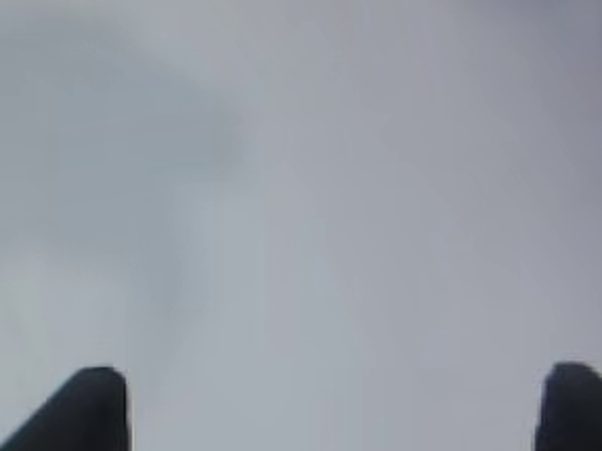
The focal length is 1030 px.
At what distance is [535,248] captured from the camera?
0.263m

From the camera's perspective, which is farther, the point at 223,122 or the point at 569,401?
the point at 223,122

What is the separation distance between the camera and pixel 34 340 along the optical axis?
0.260 m

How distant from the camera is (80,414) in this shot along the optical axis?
0.346ft

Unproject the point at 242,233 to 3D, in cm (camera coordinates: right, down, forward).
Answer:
(-1.5, 0.2, 26.0)

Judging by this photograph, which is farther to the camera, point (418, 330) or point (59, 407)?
point (418, 330)

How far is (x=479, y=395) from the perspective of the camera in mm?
267

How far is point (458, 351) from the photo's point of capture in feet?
0.871

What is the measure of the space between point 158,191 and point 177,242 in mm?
13

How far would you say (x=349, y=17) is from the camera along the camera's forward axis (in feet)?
0.838

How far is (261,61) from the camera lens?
25.6 centimetres

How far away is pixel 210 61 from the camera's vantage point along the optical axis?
0.837ft

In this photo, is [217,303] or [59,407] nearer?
[59,407]

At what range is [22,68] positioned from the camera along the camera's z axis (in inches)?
9.97

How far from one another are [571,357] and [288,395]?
2.88 inches

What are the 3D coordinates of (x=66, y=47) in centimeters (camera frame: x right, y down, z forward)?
(-5.8, -4.4, 25.3)

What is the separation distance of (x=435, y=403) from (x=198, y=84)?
0.101 m

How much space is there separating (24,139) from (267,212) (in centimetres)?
6.3

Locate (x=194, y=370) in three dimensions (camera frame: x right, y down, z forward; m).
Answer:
(-0.027, 0.036, 0.263)

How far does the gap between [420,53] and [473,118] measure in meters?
0.021

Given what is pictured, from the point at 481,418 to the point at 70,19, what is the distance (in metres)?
0.144
